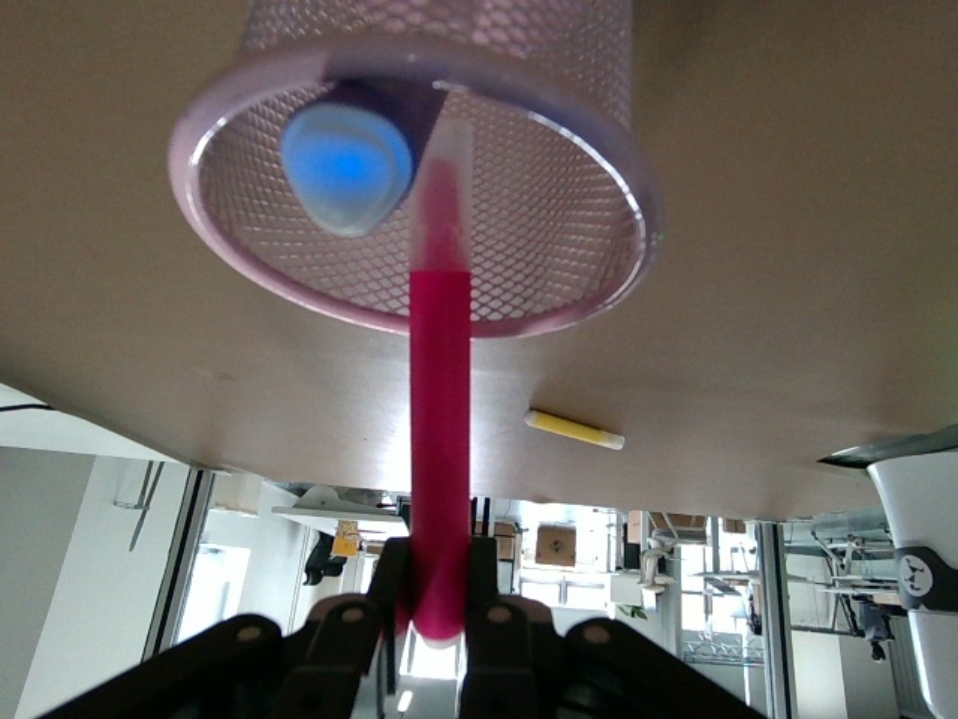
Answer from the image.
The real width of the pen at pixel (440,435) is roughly 1.3 cm.
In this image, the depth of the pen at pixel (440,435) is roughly 13.0 cm.
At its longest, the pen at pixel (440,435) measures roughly 11.6 cm.
